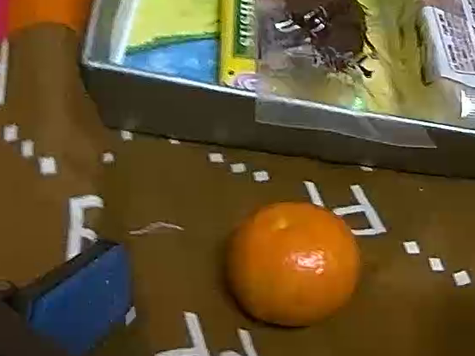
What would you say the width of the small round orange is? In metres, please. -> I'd estimate 0.03 metres.
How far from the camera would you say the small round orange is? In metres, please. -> 0.15 metres or so.
